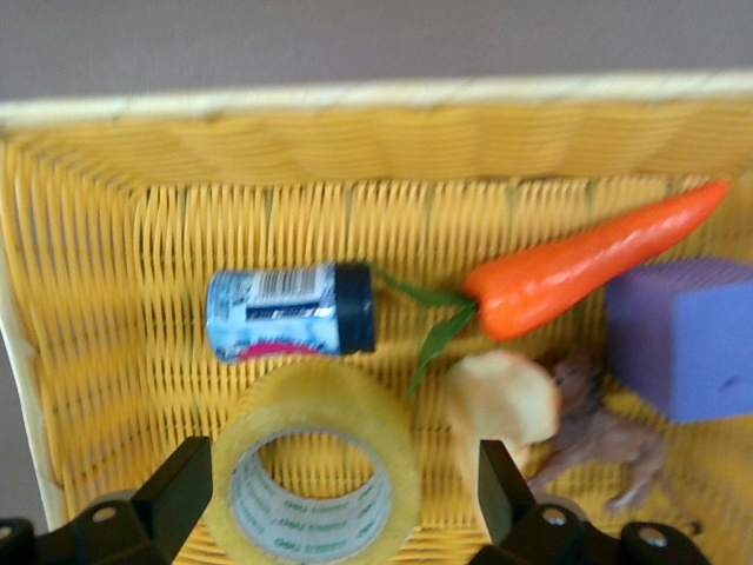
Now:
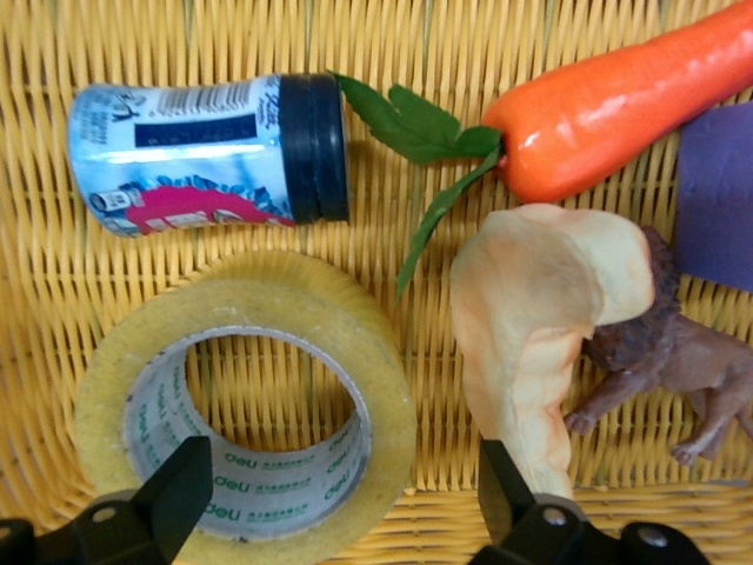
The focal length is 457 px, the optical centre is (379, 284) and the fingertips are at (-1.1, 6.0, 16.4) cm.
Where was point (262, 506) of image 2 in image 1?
[315, 541]
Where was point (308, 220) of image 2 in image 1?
[350, 355]
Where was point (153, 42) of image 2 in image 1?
[244, 227]
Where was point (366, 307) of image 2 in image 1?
[387, 410]
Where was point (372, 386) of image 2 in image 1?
[391, 464]
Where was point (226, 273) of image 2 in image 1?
[298, 392]
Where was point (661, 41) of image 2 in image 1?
[581, 239]
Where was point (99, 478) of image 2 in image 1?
[211, 523]
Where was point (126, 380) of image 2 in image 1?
[233, 460]
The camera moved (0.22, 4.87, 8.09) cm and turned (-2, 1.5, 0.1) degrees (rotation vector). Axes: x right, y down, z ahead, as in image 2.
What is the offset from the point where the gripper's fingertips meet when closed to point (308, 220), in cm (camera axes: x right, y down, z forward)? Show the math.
In image 1: (350, 355)
Lens distortion: small
Corrected for the turn = (350, 355) rotated by (2, -1.5, -0.1) degrees = (338, 339)
Disparity in y = 339 - 220 = 119 px
Pixels from centre = 339 - 284 = 55 px
Depth = (focal length * move down - pixels from centre * move ahead) / disparity = (457 * 4.87 - 55 * 8.09) / 119 = (2225.59 - 444.95) / 119 = 1780.64 / 119 = 15.0 cm
Right of the camera = (x - centre x) * depth / focal length = (308 - 379) * 15.0 / 457 = -2.3 cm
Down from the camera = (y - centre y) * depth / focal length = (220 - 284) * 15.0 / 457 = -2.1 cm
From the fingertips = (right, down, depth) - fingertips = (-2.3, -2.1, 15.0) - (-1.1, 6.0, 16.4) = (-1.2, -8.1, -1.4) cm
Between the fingers? no
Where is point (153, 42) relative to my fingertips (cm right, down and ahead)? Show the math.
In image 1: (244, 227)
Lens distortion: small
Corrected for the turn = (244, 227) rotated by (2, -1.5, -0.1) degrees = (230, 210)
Disparity in y = 210 - 42 = 168 px
Pixels from centre = 210 - 284 = -74 px
Depth = (focal length * move down - pixels from centre * move ahead) / disparity = (457 * 4.87 - (-74) * 8.09) / 168 = (2225.59 - (-598.66)) / 168 = 2824.25 / 168 = 16.8 cm
Right of the camera = (x - centre x) * depth / focal length = (153 - 379) * 16.8 / 457 = -8.3 cm
Down from the camera = (y - centre y) * depth / focal length = (42 - 284) * 16.8 / 457 = -8.9 cm
From the fingertips = (right, down, depth) - fingertips = (-8.3, -8.9, 16.8) - (-1.1, 6.0, 16.4) = (-7.2, -14.9, 0.4) cm
Between the fingers? no
